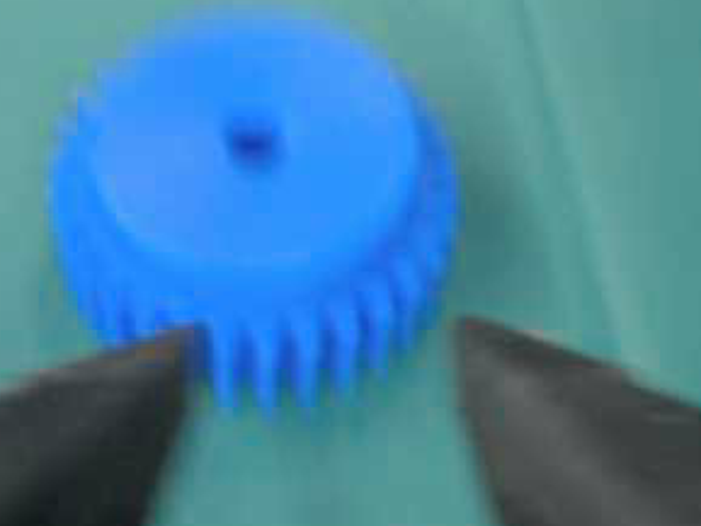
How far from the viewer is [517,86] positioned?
394 millimetres

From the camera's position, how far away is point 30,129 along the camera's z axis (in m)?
0.387

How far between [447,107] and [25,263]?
109 mm

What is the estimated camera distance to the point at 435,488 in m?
0.337

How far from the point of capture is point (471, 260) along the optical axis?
0.367m

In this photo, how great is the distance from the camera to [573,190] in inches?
14.81

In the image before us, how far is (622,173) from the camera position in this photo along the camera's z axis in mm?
379

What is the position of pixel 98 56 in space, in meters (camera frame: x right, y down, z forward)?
(-0.064, -0.052, 0.400)

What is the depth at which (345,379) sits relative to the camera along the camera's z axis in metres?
0.347

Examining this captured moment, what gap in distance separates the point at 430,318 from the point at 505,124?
0.058 metres

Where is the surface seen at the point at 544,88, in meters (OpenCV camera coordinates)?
(0.048, -0.043, 0.393)

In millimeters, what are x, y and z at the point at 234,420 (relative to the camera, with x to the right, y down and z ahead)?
(-26, 35, 347)

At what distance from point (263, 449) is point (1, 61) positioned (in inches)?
5.04

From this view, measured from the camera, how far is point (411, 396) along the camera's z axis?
0.348 metres

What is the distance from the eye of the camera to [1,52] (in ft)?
1.315
